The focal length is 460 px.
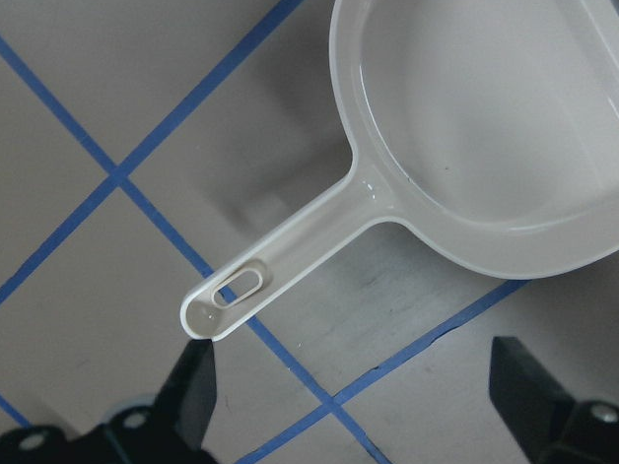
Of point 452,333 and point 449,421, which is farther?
point 449,421

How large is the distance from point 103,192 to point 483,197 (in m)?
0.269

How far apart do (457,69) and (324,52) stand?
0.084 metres

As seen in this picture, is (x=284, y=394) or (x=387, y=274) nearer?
(x=387, y=274)

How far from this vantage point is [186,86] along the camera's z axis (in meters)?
0.311

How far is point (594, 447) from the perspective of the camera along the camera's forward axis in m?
0.080

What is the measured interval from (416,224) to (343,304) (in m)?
0.108

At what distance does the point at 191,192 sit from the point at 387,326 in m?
0.174

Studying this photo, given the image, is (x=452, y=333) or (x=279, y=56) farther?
(x=452, y=333)

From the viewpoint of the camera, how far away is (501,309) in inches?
12.91

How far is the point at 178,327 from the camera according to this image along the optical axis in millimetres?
369

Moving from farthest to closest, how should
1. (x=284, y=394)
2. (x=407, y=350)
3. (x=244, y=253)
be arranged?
1. (x=284, y=394)
2. (x=407, y=350)
3. (x=244, y=253)

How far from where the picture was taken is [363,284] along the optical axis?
0.336 m

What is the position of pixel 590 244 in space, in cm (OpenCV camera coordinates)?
(16.9, 0.8, 27.3)

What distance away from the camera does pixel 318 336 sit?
0.354 meters

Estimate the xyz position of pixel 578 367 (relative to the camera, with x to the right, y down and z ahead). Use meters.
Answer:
(0.197, 0.100, 0.333)

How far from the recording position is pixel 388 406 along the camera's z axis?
365 millimetres

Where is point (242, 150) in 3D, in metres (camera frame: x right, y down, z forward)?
(-0.046, -0.056, 0.318)

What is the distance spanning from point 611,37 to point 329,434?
1.131 ft

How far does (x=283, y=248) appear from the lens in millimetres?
250

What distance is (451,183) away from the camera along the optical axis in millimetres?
303

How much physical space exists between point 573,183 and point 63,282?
38.0 cm

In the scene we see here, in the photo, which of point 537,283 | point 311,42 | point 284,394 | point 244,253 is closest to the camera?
point 244,253
